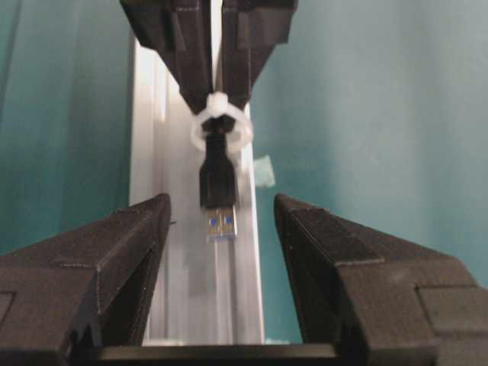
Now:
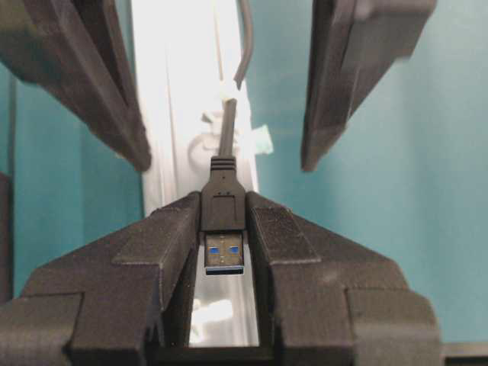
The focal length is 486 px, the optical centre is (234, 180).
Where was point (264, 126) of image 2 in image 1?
[266, 157]
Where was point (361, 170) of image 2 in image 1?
[372, 211]
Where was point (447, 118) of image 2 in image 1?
[466, 162]
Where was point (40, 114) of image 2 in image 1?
[23, 130]
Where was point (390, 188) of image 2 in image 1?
[404, 233]
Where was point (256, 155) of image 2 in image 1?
[256, 187]
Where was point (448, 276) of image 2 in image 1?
hidden
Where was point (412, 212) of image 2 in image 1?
hidden
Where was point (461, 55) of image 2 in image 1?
[480, 98]
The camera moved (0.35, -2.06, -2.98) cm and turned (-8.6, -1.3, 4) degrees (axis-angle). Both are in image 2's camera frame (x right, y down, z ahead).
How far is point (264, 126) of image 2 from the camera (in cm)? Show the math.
Same point in image 1: (266, 157)
Lens distortion: small
Without the rotation = (266, 157) rotated by (8.6, 1.3, -4) degrees = (274, 80)
Disparity in y = 80 − 126 = -46 px
Pixels from centre = 80 − 180 = -100 px
Depth = (focal length × move down − pixels from centre × move ahead) ÷ disparity = (486 × (-2.06) − (-100) × (-2.98)) ÷ (-46) = (-1001.16 − 298) ÷ (-46) = -1299.16 ÷ (-46) = 28.2 cm
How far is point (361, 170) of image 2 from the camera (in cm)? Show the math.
Same point in image 1: (372, 211)
Lens distortion: small
Without the rotation = (372, 211) rotated by (8.6, 1.3, -4) degrees = (384, 128)
Disparity in y = 128 − 170 = -42 px
Pixels from centre = 128 − 180 = -52 px
Depth = (focal length × move down − pixels from centre × move ahead) ÷ disparity = (486 × (-2.06) − (-52) × (-2.98)) ÷ (-42) = (-1001.16 − 154.96) ÷ (-42) = -1156.12 ÷ (-42) = 27.5 cm
